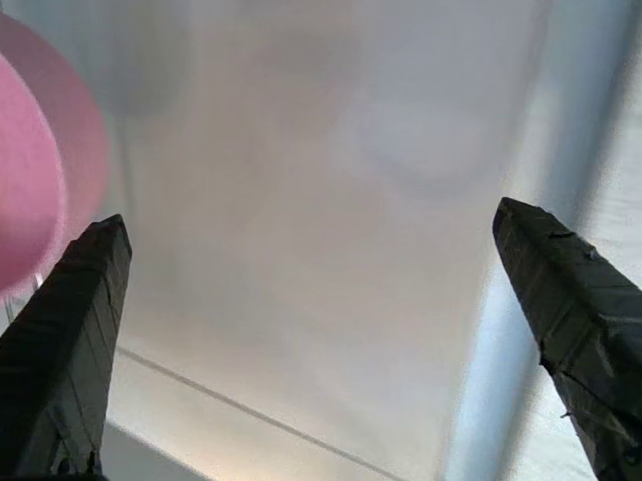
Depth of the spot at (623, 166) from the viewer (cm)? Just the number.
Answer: 18.5
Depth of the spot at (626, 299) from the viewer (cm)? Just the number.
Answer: 9.0
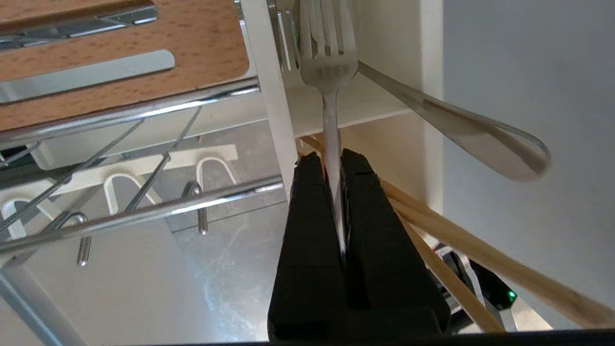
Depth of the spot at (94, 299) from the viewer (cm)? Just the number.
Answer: 40.6
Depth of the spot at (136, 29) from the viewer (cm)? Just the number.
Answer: 13.1
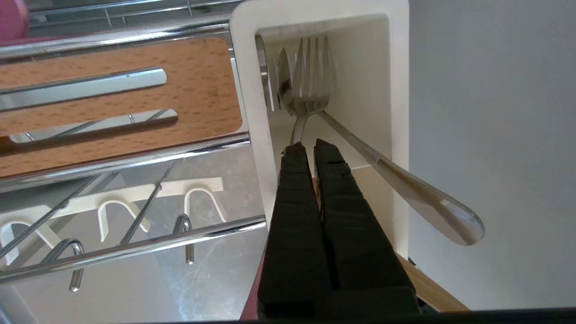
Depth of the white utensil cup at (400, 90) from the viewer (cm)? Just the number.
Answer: 13.9
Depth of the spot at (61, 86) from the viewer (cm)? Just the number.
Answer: 13.4
